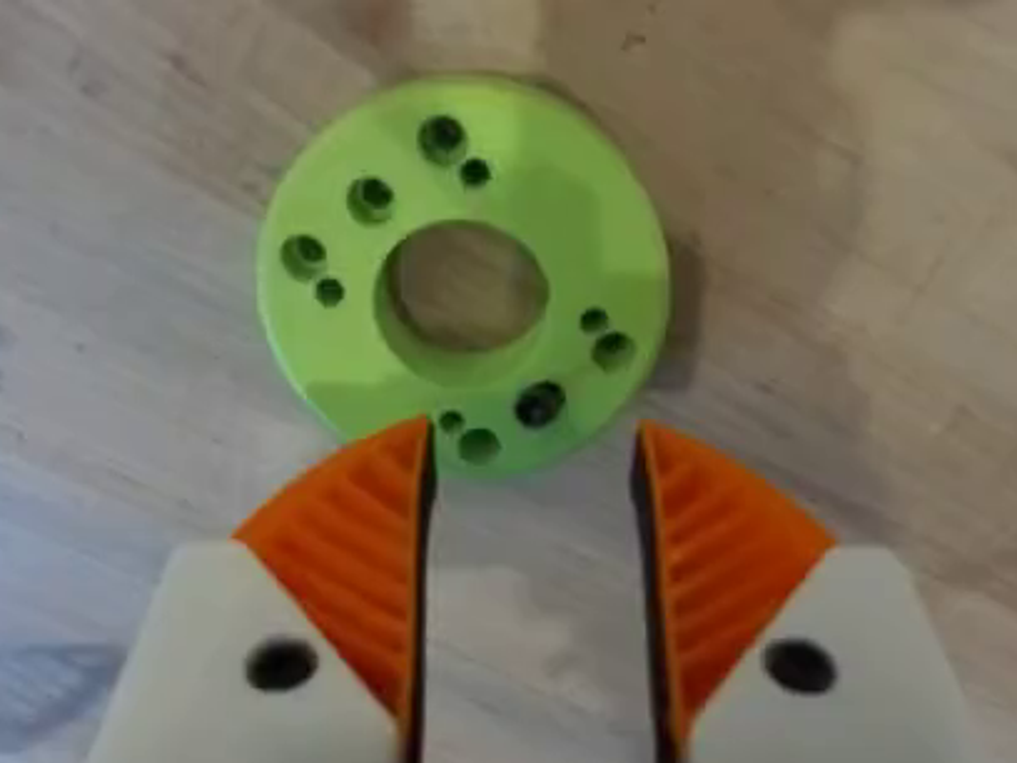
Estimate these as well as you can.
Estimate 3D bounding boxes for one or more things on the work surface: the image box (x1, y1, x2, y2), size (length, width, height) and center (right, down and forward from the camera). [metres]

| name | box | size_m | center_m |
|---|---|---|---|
| green plastic ring | [257, 77, 671, 476] | [0.086, 0.083, 0.020] | [-0.009, -0.024, 0.204] |

